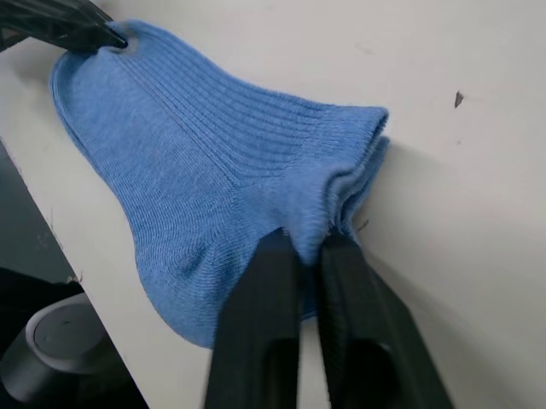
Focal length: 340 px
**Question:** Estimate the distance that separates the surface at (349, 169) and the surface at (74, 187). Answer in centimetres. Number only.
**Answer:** 14.6

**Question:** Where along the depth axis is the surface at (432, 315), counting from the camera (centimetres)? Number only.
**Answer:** 10.2

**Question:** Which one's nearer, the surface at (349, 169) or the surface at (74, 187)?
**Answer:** surface at (349, 169)

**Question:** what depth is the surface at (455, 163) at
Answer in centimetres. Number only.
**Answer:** 11.4

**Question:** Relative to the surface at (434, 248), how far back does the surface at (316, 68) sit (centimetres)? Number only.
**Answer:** 3.9

